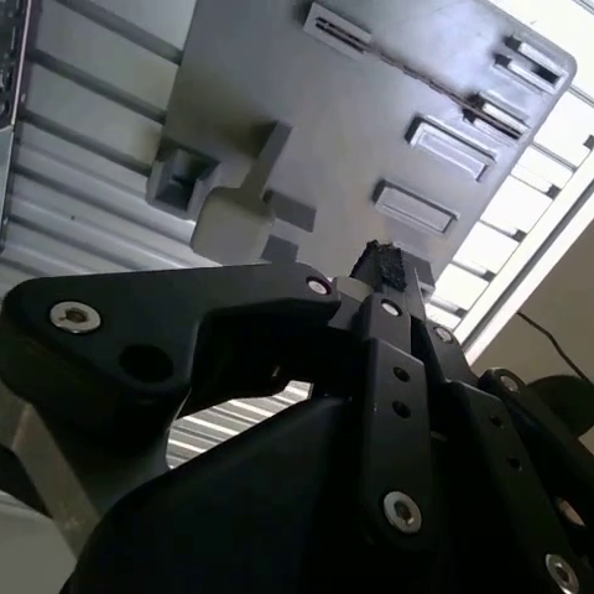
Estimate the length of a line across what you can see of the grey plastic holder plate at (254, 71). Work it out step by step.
True size: about 23.8 cm
Edge pixels: (165, 137), (532, 137)
Size in pixels = 532 - 165 = 367 px
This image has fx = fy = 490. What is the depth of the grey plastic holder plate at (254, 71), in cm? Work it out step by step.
Depth = focal length * true size / size in pixels = 490 * 23.8 / 367 = 31.8 cm
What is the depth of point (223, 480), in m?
0.064
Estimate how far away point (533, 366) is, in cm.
151.7
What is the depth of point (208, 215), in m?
0.197
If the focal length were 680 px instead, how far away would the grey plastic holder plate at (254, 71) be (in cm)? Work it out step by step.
Depth = focal length * true size / size in pixels = 680 * 23.8 / 367 = 44.1 cm
